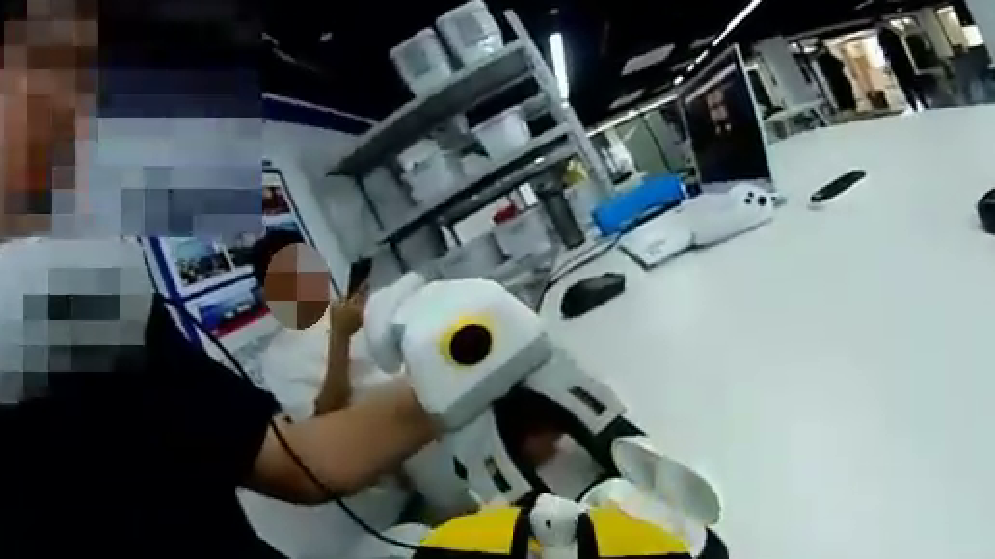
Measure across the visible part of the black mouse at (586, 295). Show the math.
Physical size ~ 10.2 cm
Endpoints: (559, 310), (623, 275)
Apparent size = sqrt((623 - 559)**2 + (310 - 275)**2) = 73 px
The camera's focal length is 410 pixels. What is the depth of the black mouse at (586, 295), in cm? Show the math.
Distance from the camera = focal length * physical size / apparent size = 410 * 10.2 / 73 = 57.3 cm
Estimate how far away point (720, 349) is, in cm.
29.2
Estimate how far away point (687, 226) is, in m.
0.638
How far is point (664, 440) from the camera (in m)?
0.234
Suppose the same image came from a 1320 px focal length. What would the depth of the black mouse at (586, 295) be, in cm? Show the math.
Distance from the camera = focal length * physical size / apparent size = 1320 * 10.2 / 73 = 184.4 cm
